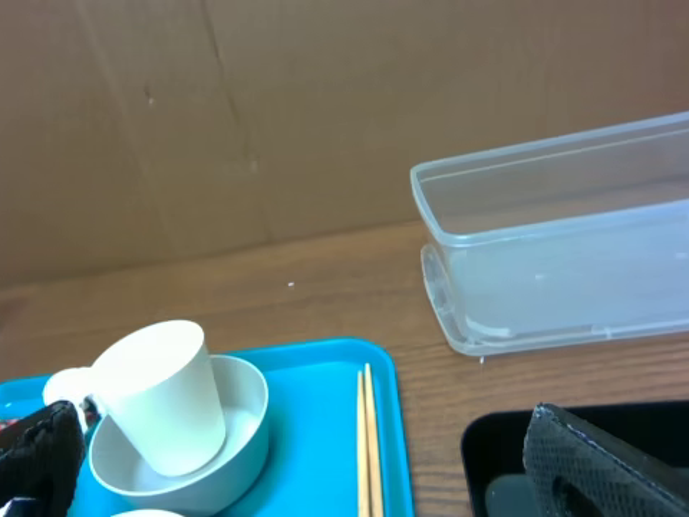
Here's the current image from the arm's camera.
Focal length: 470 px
<question>If the wrist camera were remounted upside down, on which side of the gripper would the round white cup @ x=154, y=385 show up in its photos, left or right?</question>
<answer>Right</answer>
<question>From the camera's view, which way would the round white cup have to be slid to move it away from the gripper, right or left?</question>
<answer>Left</answer>
